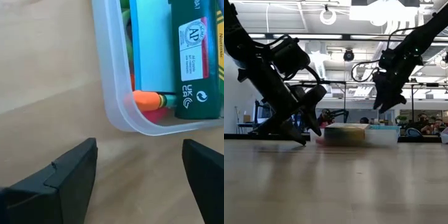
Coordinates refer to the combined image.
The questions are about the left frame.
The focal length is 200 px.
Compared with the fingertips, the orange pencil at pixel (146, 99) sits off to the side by 2 mm to the right.
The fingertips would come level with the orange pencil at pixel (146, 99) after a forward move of 14 mm.
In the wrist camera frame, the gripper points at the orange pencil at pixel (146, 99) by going up.
